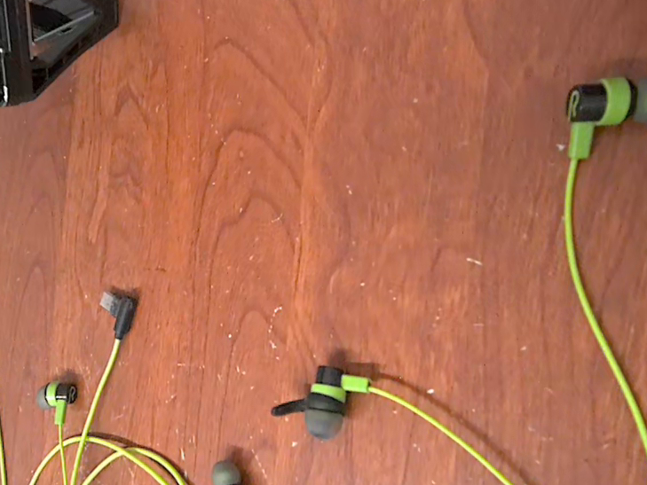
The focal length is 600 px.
The distance from the camera to the point at (39, 355) is 29.6cm.
The point at (330, 295) appears at a camera distance of 22.8cm.
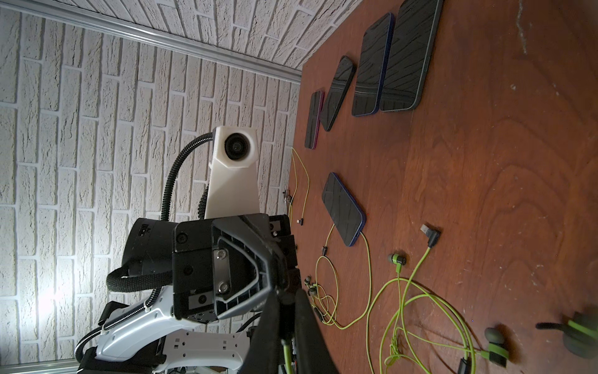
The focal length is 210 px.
The distance from the camera to the point at (56, 89) is 61.3cm.
The point at (63, 196) appears at a camera distance of 64.4cm.
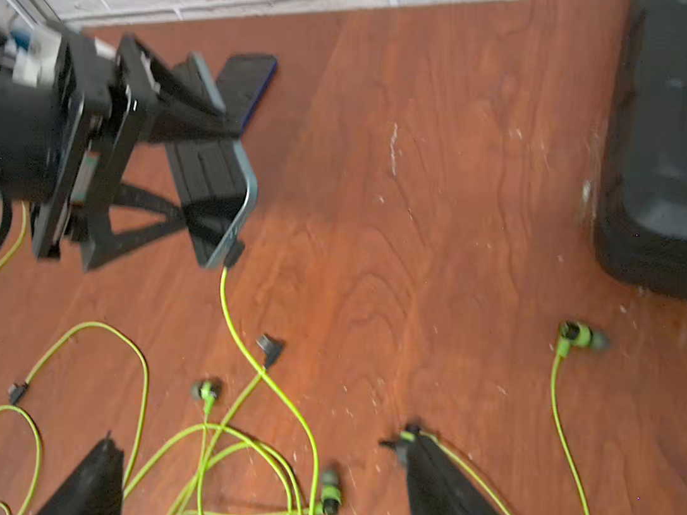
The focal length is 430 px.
The distance from the camera to the point at (279, 272) is 35.9cm.
The point at (653, 242) appears at a camera distance of 24.8cm.
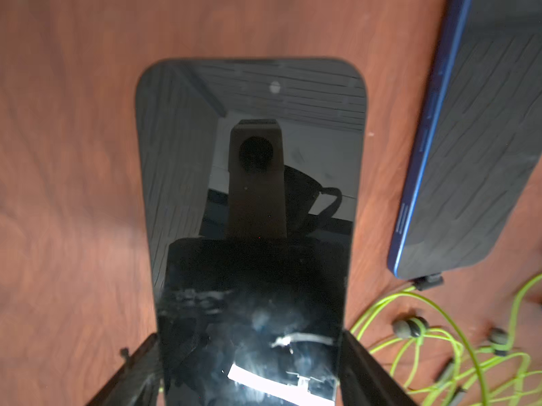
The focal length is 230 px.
The distance from the camera to the counter at (36, 176) is 8.6cm.
The point at (366, 172) appears at a camera distance of 12.6cm.
